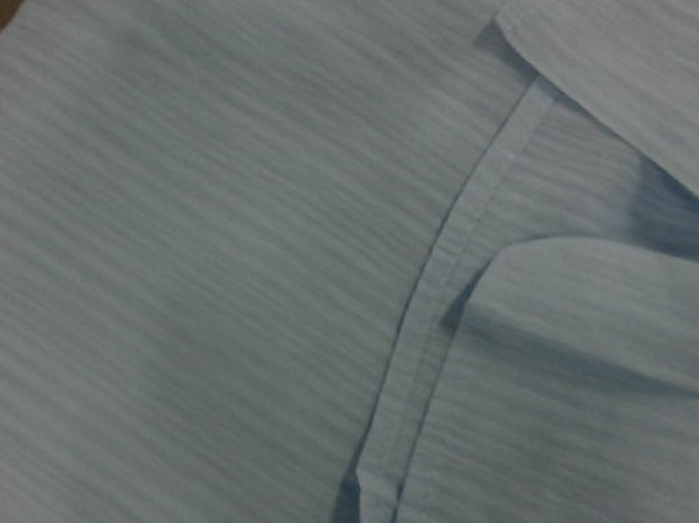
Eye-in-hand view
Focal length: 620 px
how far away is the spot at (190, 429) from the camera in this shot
The camera is 16.3 centimeters from the spot at (190, 429).
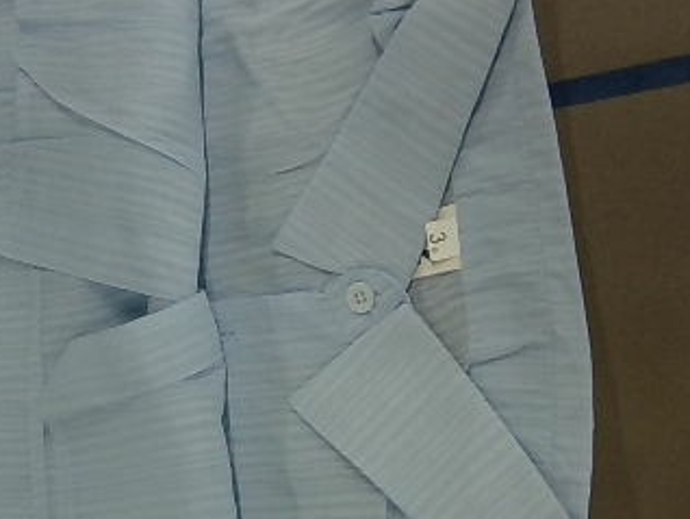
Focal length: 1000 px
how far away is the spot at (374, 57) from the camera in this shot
The camera is 40.7 centimeters from the spot at (374, 57).
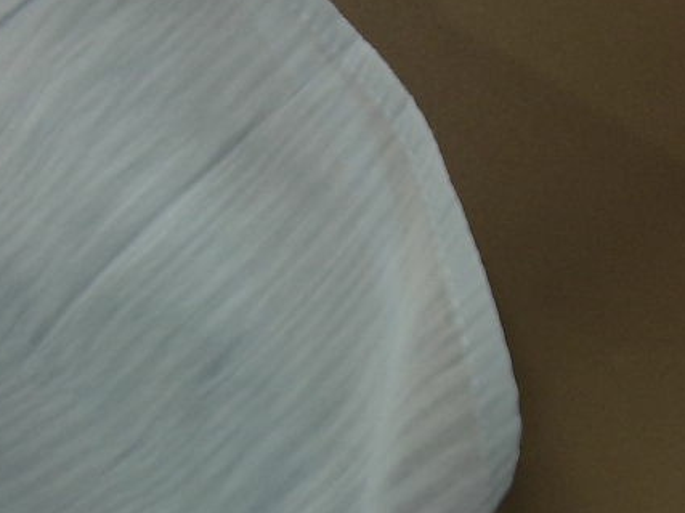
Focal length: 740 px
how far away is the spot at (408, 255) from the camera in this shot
The camera is 17.9 centimeters from the spot at (408, 255).
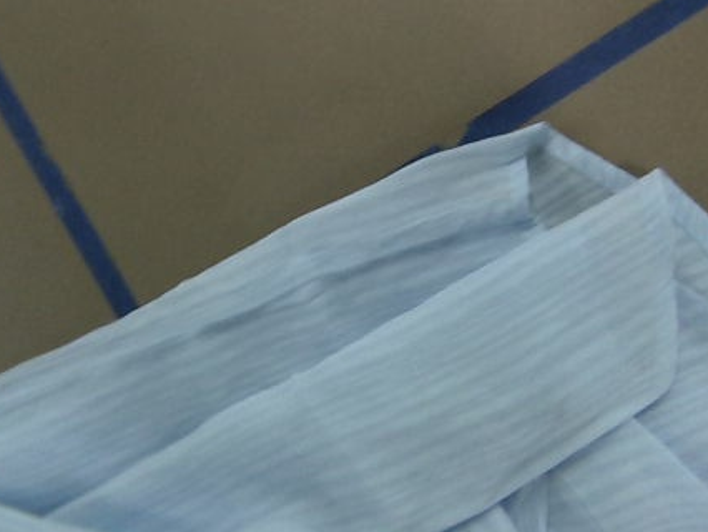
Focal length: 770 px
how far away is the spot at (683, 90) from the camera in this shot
The camera is 23.2 centimeters from the spot at (683, 90).
